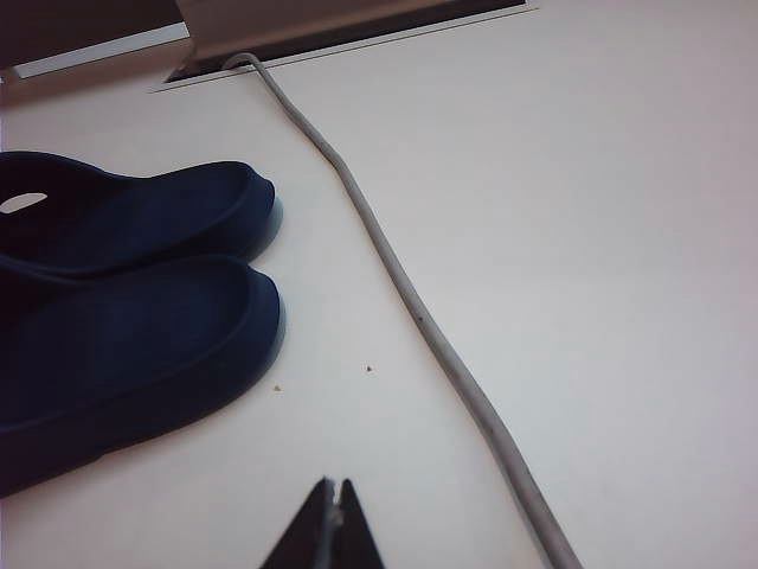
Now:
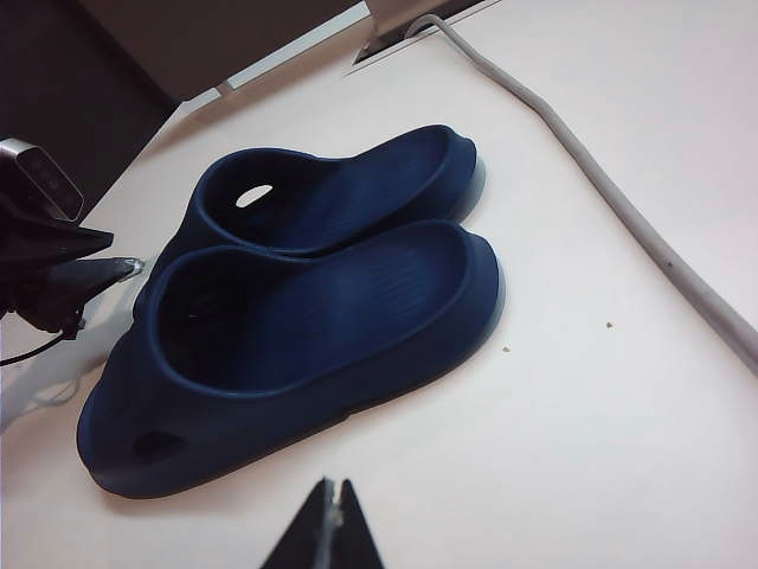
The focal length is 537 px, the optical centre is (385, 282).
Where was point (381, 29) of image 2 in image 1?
[200, 54]
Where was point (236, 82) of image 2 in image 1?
[26, 71]
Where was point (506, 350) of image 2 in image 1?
[277, 389]
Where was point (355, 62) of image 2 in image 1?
[166, 81]
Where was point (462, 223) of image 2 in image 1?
[252, 261]
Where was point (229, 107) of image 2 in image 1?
[11, 97]
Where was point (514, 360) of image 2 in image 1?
[284, 400]
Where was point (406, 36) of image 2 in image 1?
[223, 67]
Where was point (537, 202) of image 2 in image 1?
[324, 250]
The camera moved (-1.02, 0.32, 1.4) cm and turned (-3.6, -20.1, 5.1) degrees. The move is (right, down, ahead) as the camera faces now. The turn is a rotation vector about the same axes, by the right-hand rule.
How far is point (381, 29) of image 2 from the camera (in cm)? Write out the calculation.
In image 1: (200, 54)
Lens distortion: small
With the camera's turn undone = (200, 54) rotated by (3.6, 20.1, -5.1) degrees = (373, 37)
Parallax in x = 373 - 381 = -8 px, too small to triangulate
Depth by eye ≈ 62.8 cm
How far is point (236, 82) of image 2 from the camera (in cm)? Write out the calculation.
In image 1: (26, 71)
Lens distortion: small
With the camera's turn undone = (26, 71) rotated by (3.6, 20.1, -5.1) degrees = (234, 88)
Parallax in y = 88 - 82 = 6 px, too small to triangulate
Depth by eye ≈ 85.6 cm
